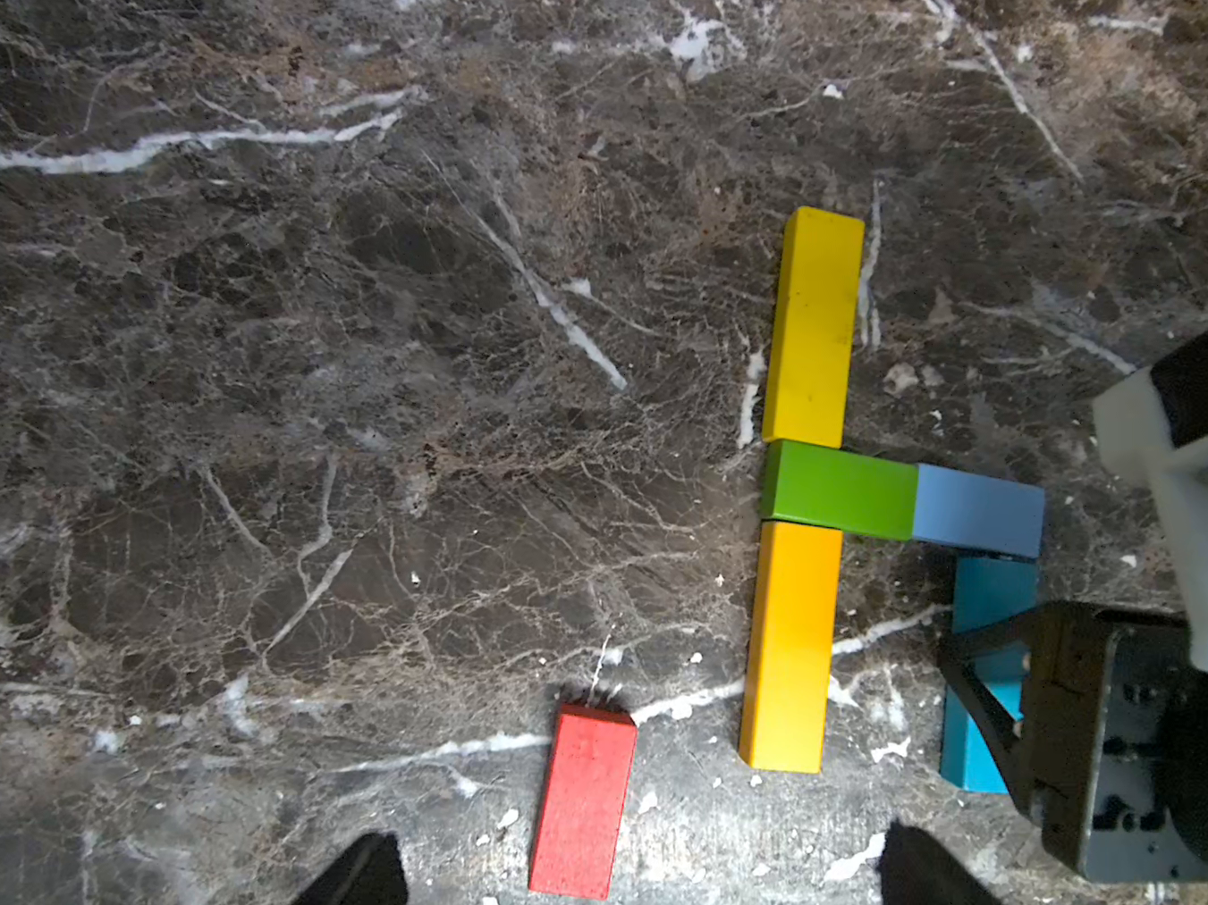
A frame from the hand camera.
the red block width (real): 0.031 m
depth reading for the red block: 0.222 m
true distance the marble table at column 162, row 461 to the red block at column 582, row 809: 0.194 m
